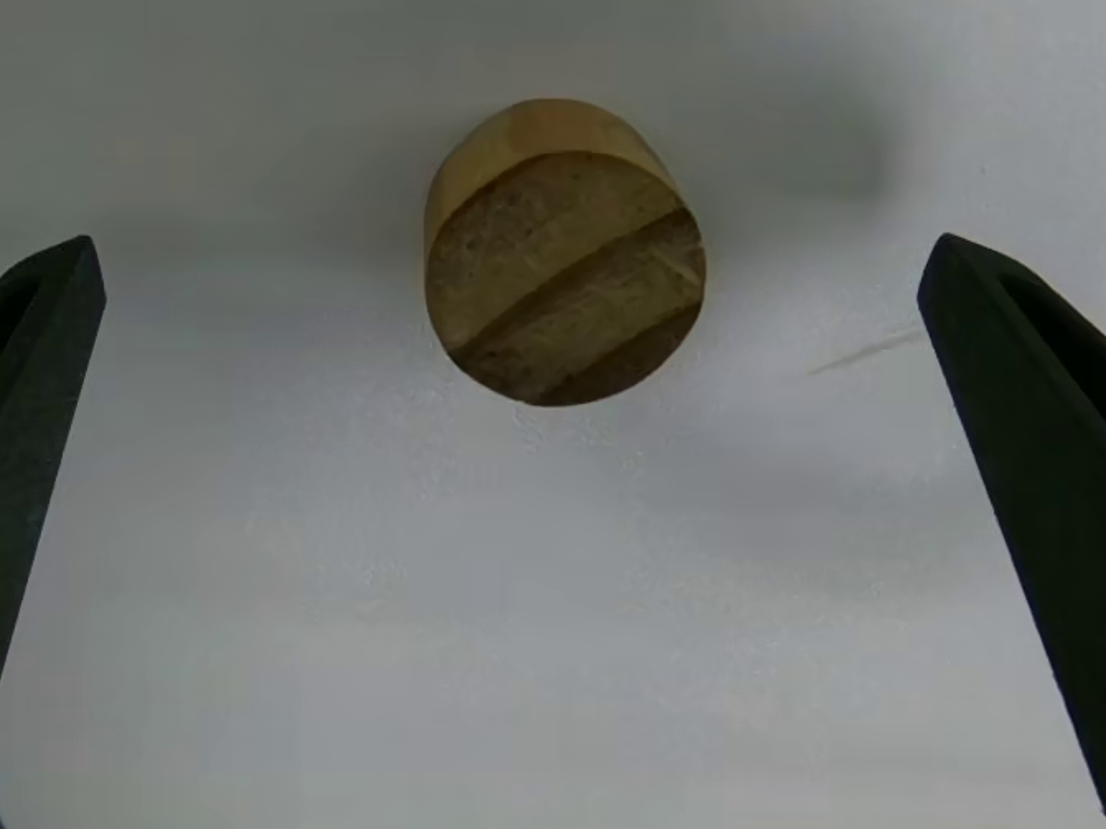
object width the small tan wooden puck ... 30 millimetres
